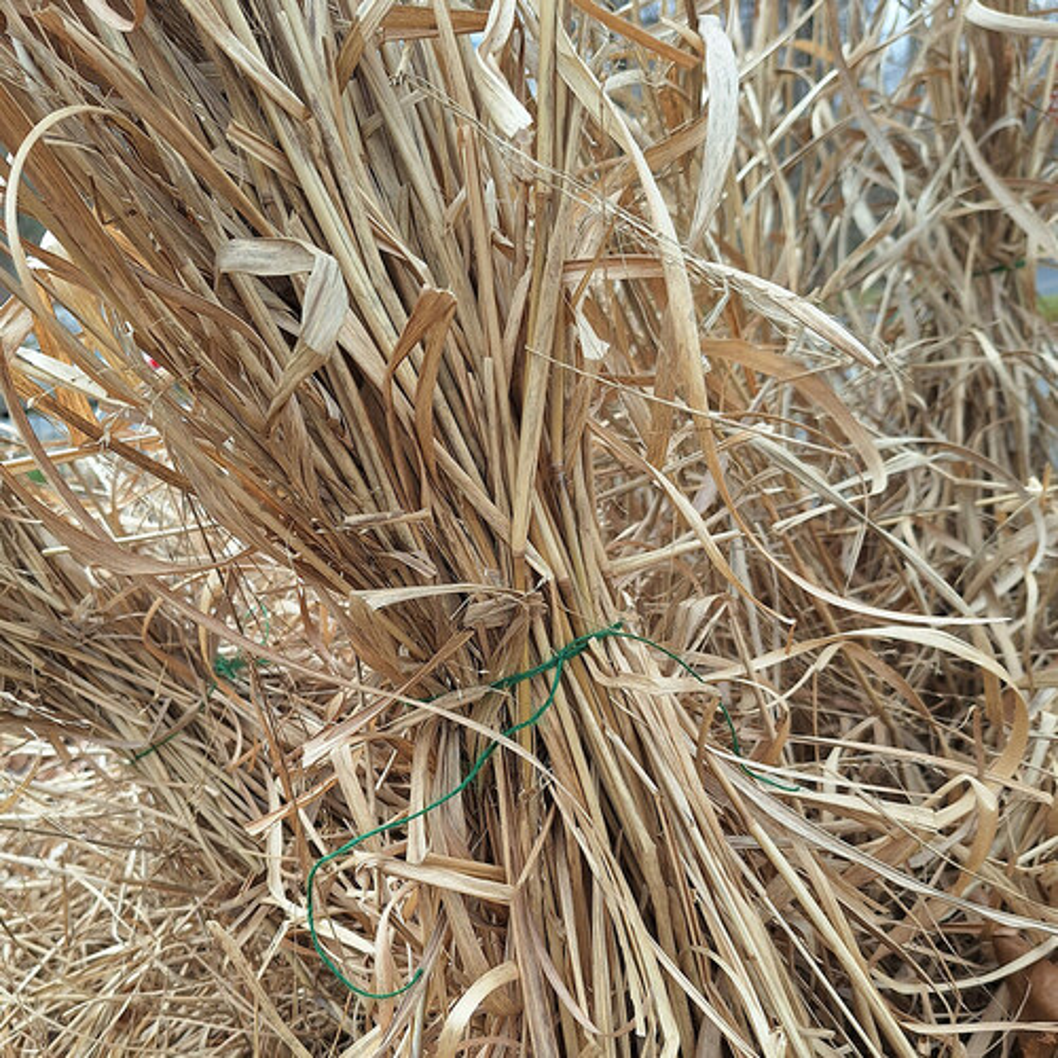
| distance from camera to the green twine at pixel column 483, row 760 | 81 cm |
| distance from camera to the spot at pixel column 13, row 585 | 108 cm |
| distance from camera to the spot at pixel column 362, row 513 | 81 cm |
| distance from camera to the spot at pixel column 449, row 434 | 80 cm |
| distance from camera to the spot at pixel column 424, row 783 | 84 cm |
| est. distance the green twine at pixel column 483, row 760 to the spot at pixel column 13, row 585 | 40 cm |
